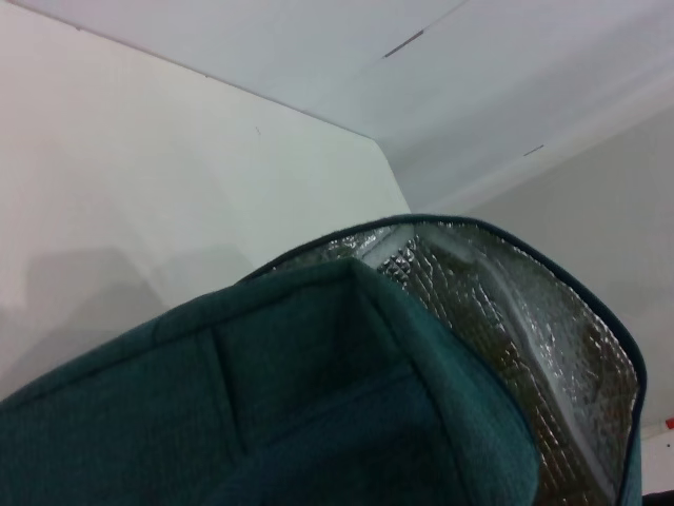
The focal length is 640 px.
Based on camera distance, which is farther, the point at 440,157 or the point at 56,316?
the point at 440,157

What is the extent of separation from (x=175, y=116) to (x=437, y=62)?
1.098 feet

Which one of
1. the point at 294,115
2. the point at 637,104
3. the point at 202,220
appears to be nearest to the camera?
the point at 202,220

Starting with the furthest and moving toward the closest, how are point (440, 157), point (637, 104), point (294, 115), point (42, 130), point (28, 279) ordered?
point (637, 104), point (440, 157), point (294, 115), point (42, 130), point (28, 279)

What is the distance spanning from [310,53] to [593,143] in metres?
1.041

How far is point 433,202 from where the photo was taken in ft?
4.522

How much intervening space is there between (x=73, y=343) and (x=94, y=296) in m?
0.030

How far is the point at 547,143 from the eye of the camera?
124.5cm

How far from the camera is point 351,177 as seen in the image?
71.7 centimetres

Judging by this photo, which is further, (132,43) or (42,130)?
(132,43)

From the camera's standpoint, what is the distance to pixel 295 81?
59.7 cm

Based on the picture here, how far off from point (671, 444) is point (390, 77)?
4.099 feet

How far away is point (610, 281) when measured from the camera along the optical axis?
56.93 inches

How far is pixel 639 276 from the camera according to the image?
1.427m

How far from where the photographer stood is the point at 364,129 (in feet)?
2.603

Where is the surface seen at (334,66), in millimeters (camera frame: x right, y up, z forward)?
(4, 176, 600)

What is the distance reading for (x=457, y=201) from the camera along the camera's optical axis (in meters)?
1.465

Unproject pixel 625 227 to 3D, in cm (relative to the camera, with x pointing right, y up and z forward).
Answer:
(64.9, 6.4, 142.7)

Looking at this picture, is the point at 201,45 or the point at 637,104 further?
the point at 637,104

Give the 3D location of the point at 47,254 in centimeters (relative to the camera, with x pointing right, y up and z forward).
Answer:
(-13.6, 0.1, 31.2)

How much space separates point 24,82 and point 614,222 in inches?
52.91

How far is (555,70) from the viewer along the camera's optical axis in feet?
2.820

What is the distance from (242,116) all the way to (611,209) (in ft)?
3.683
